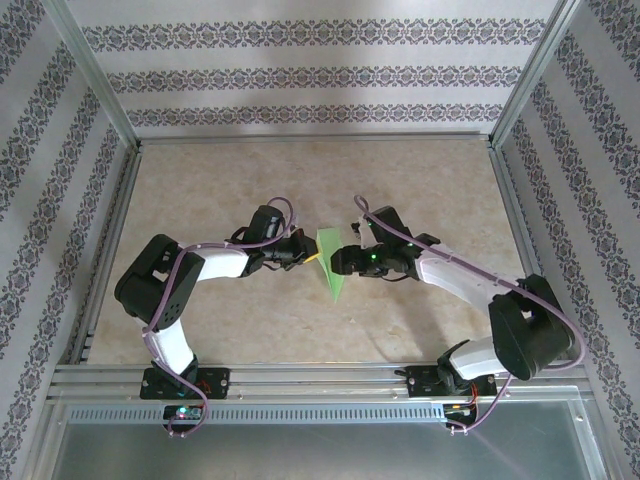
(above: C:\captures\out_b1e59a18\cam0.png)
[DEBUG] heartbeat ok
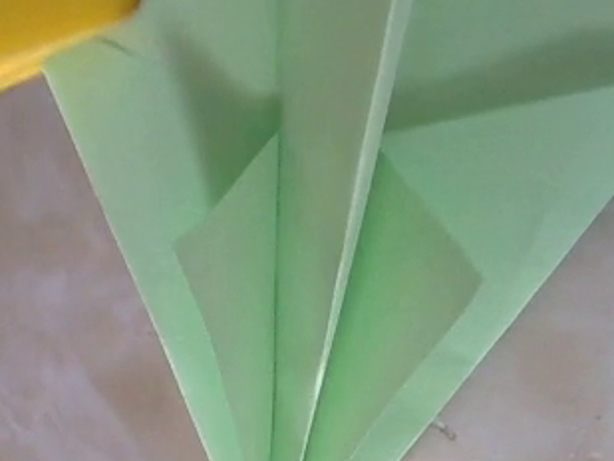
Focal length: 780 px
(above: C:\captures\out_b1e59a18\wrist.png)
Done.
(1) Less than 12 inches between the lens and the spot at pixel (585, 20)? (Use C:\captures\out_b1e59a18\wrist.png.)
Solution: yes
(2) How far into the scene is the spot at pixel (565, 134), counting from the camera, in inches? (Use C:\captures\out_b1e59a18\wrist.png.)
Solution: 5.7 inches
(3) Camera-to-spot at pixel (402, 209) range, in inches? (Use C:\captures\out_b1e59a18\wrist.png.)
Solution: 5.8 inches
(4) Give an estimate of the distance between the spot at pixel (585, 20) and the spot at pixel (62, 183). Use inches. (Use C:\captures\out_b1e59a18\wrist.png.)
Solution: 5.4 inches
